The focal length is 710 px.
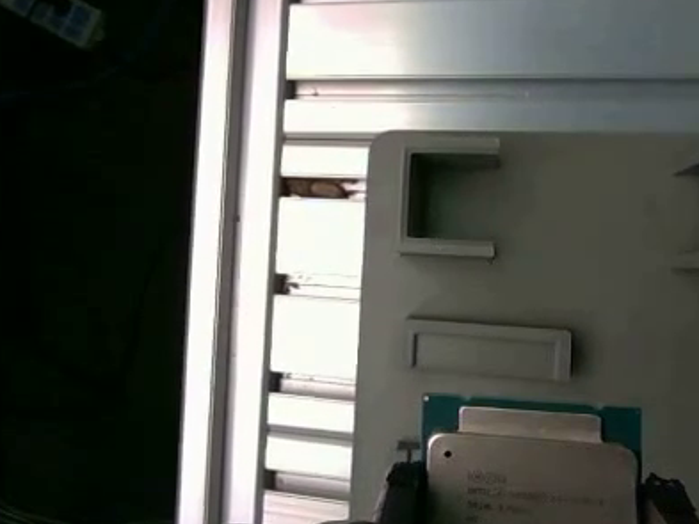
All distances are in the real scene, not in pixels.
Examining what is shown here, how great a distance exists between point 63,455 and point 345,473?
97.5cm

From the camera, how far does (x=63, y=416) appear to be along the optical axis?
1107 mm

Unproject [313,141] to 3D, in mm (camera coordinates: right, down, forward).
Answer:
(-15, -49, 281)

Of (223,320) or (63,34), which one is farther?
(63,34)

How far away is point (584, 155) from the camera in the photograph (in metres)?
0.259

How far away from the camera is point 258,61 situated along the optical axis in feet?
0.925

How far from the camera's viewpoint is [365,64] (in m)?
0.278

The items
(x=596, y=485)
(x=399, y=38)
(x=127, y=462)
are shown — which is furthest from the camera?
(x=127, y=462)

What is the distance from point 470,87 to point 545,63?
0.028 m

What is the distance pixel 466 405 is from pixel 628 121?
0.502ft

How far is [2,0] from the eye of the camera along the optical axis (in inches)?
44.23

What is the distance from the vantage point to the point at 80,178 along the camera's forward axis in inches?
43.68

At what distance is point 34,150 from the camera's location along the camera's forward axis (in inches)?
44.33

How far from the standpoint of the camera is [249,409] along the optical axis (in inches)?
11.06

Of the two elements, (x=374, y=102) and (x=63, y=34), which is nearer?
(x=374, y=102)

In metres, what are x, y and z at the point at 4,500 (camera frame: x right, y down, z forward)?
(-0.570, 0.395, 1.126)

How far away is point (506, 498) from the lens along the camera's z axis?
135mm

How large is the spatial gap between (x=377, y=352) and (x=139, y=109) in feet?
3.091

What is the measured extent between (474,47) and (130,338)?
93.1 cm

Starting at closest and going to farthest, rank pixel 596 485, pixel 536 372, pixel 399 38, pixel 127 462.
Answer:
pixel 596 485 → pixel 536 372 → pixel 399 38 → pixel 127 462

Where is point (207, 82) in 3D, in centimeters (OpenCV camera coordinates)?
(-5.9, -7.4, 28.4)

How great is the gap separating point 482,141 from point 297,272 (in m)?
0.092

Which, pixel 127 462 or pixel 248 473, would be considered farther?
pixel 127 462
